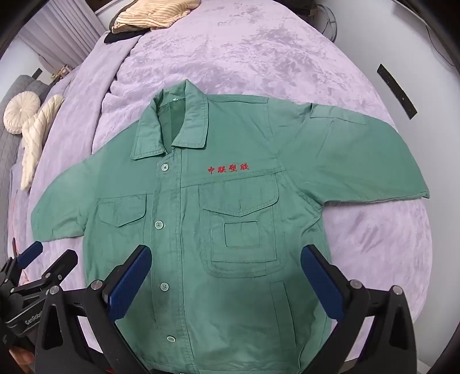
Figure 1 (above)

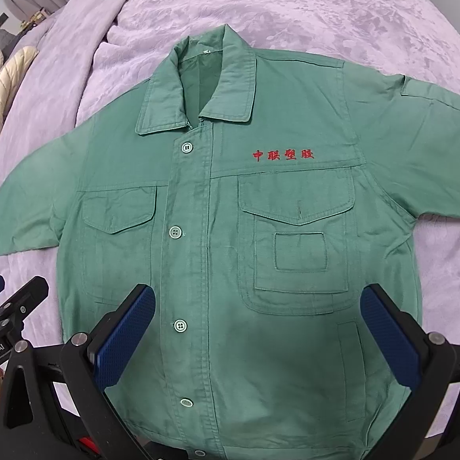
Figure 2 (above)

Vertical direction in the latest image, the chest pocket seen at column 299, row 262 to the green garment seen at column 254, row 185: up.
